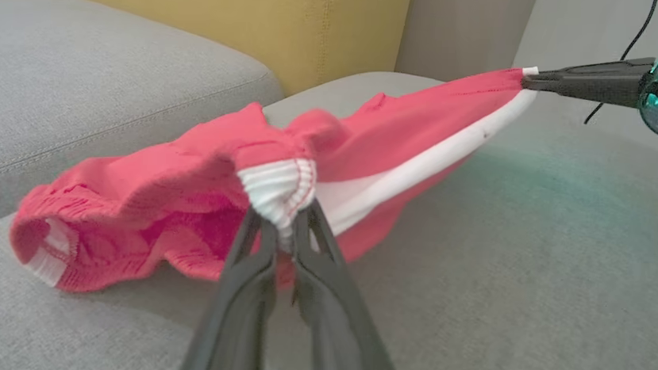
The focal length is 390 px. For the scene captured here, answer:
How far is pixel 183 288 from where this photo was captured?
201 millimetres

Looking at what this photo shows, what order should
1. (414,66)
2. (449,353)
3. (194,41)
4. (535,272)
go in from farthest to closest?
(414,66)
(194,41)
(535,272)
(449,353)

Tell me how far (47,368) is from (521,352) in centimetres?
22.2

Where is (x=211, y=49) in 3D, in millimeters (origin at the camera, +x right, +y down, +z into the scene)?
(-200, -232, 638)

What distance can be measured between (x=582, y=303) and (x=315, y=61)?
553 millimetres

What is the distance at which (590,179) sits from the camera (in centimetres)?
36.7

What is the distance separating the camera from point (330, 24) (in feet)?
2.134

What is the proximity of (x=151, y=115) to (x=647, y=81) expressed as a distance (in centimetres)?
47.8

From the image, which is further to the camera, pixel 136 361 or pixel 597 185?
pixel 597 185

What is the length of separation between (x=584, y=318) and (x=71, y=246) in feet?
0.906

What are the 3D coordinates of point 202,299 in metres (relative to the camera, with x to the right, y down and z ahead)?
(-0.066, 0.060, 0.197)

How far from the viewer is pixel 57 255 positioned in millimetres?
185

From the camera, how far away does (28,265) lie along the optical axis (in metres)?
0.198

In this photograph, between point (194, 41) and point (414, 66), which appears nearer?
point (194, 41)

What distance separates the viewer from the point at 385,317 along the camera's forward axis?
0.205m

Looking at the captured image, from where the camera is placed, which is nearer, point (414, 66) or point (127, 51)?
point (127, 51)

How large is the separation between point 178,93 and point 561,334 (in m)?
0.483

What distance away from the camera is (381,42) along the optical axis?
77.4 cm

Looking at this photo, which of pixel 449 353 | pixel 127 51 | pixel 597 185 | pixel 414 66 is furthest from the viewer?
pixel 414 66

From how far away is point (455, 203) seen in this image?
11.79 inches

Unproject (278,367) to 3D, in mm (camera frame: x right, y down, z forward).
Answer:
(-22, 82, 174)

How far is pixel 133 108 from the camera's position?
0.460 meters

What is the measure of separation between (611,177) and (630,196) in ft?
0.099
